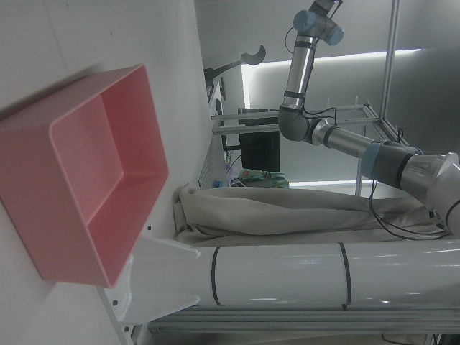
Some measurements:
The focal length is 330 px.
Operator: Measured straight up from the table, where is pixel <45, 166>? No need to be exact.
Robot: Approximately 8 cm.
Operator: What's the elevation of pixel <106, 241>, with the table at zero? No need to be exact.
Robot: Approximately 5 cm.
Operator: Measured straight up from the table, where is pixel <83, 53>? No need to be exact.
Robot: Approximately 0 cm.
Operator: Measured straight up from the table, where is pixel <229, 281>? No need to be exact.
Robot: Approximately 22 cm.
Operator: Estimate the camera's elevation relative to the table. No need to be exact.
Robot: Approximately 32 cm.
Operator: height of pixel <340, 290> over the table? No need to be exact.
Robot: Approximately 43 cm.
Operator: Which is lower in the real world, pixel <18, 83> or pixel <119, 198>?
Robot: Pixel <18, 83>.
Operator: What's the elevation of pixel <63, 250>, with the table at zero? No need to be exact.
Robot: Approximately 6 cm.
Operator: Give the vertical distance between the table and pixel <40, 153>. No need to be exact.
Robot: Approximately 8 cm.
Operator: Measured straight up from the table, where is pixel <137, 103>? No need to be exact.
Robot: Approximately 7 cm.
